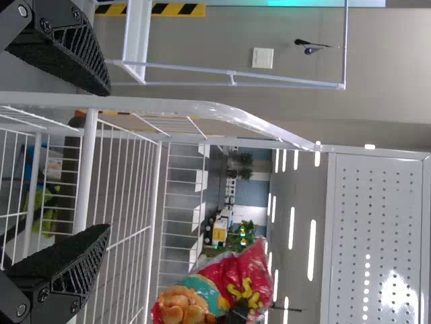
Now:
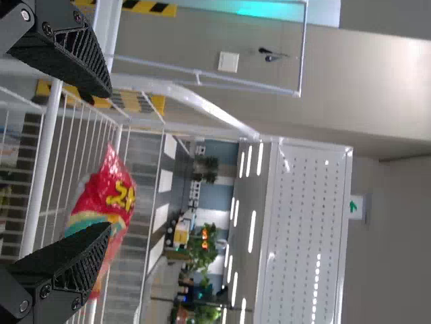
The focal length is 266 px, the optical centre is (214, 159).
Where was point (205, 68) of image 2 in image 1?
[239, 68]
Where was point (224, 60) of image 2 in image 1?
[258, 56]
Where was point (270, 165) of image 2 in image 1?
[328, 178]
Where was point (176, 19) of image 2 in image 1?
[205, 19]
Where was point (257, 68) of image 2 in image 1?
[294, 61]
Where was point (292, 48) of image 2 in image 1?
[332, 36]
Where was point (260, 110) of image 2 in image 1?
[300, 107]
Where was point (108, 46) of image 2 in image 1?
[140, 54]
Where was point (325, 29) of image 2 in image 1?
[370, 10]
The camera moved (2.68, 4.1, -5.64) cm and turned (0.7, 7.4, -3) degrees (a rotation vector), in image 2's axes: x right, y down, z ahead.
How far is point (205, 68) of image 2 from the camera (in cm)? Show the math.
Match in image 1: (239, 68)
Lens distortion: small
With the camera's turn undone = (239, 68) rotated by (-0.7, -7.4, 3) degrees = (209, 73)
Shift in y = 73 - 68 = 5 px, too small to triangulate
Depth ≈ 166.7 cm
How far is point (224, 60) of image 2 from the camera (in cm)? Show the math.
Match in image 1: (258, 56)
Lens distortion: small
With the camera's turn undone = (258, 56) rotated by (-0.7, -7.4, 3) degrees = (228, 63)
Shift in x = 228 - 224 = 4 px, too small to triangulate
Depth ≈ 166.6 cm
